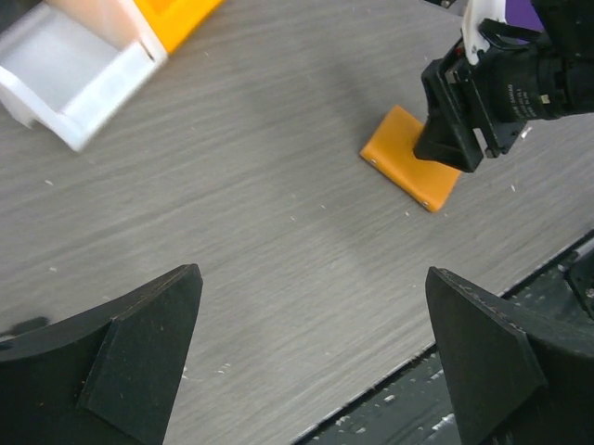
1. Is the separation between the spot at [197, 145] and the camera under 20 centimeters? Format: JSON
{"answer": false}
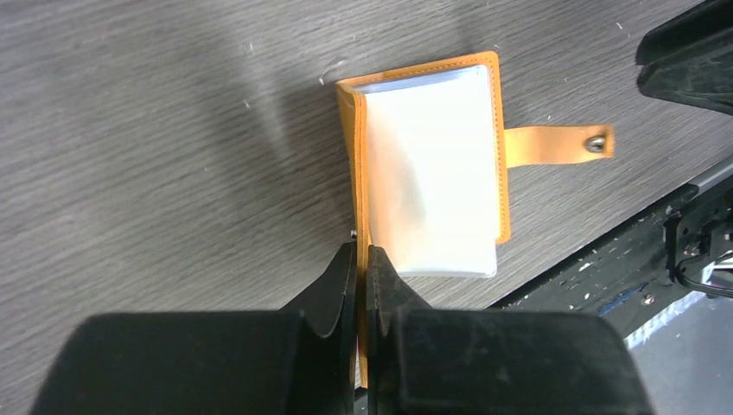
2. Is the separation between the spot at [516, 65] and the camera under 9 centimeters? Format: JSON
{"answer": false}
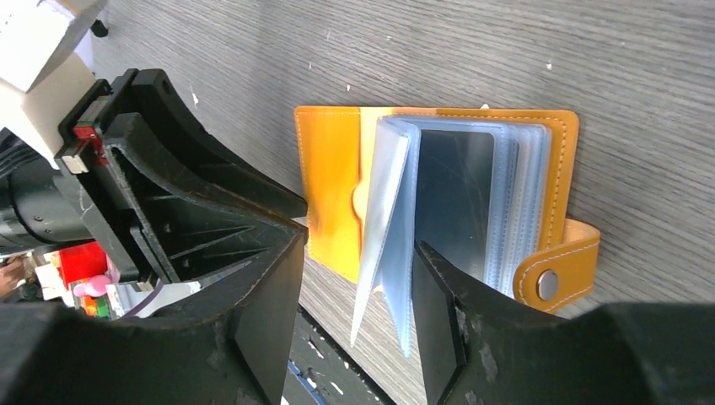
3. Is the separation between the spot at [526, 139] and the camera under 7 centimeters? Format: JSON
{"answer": false}
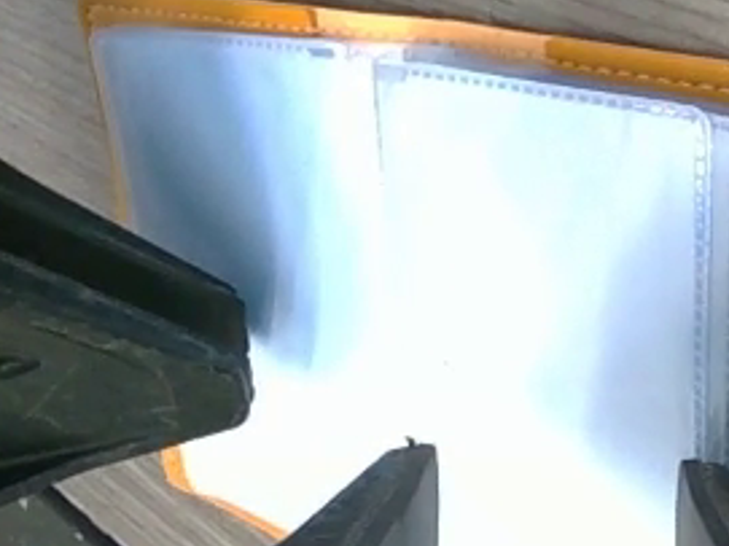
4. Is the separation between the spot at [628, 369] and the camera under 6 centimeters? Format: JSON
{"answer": false}
